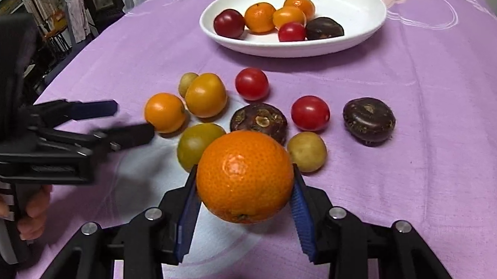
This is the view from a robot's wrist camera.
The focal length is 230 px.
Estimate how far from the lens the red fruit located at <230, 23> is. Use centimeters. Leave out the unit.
25.4
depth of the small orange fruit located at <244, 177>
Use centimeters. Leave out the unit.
8.5
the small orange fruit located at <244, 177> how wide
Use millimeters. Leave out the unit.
42
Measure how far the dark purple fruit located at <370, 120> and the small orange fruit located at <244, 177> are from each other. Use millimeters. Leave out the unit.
109
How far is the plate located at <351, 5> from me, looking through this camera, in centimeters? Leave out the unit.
29.4
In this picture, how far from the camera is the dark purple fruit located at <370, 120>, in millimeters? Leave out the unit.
146
